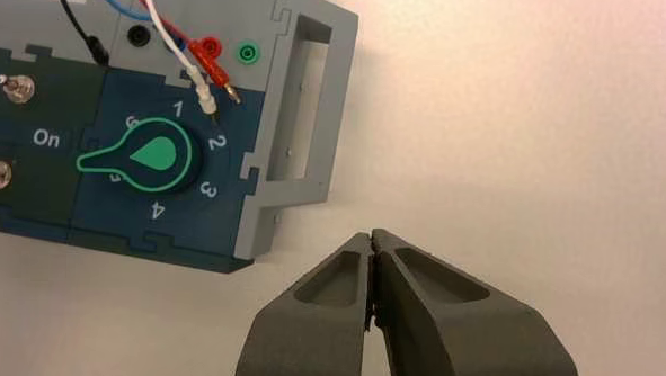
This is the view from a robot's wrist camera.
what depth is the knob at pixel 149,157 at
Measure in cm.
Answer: Approx. 26.4 cm.
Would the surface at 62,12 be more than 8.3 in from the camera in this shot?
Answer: Yes.
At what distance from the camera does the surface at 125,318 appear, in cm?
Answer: Approx. 36.8 cm.
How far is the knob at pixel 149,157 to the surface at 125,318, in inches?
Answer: Approx. 6.5 in.
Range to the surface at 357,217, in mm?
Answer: Approx. 366 mm.
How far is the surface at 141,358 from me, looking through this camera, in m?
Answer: Approx. 0.365 m.
